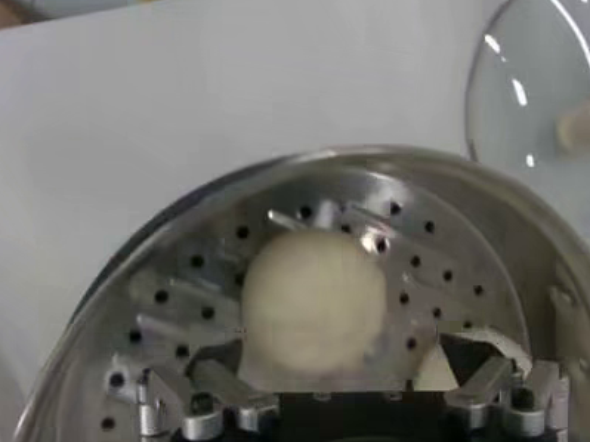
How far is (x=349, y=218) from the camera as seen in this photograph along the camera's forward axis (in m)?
0.272

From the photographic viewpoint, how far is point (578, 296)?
0.250m

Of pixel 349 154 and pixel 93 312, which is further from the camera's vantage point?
pixel 93 312

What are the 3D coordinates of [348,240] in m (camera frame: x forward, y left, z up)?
(0.249, -0.028, -0.010)

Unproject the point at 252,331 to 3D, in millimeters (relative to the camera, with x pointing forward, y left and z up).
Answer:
(256, 22, -58)

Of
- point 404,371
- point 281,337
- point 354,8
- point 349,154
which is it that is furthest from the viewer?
point 354,8

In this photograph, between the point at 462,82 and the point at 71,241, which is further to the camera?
the point at 462,82

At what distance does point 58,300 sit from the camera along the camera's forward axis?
0.372 metres

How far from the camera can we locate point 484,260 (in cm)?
29.8

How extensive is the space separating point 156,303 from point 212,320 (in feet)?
0.100

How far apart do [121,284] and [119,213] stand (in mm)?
159

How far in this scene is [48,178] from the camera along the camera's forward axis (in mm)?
366

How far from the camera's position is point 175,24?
385mm

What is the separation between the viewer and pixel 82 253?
1.227 ft

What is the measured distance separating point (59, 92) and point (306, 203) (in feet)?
0.725

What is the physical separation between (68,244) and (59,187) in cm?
4.3

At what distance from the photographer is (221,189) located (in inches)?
7.51

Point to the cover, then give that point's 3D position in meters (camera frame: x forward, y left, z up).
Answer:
[578, 95], at (0.483, -0.291, 0.129)
